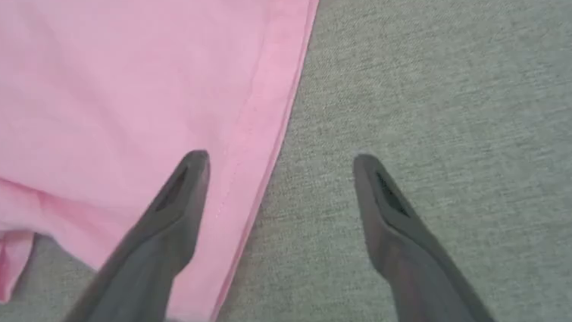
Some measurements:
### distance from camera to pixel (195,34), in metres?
0.170 metres

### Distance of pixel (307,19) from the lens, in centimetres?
15.8 centimetres

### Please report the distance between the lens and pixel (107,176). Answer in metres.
0.156 metres

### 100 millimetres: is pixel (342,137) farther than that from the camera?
yes

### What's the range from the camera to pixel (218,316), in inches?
5.5 inches

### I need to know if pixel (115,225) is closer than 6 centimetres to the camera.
no

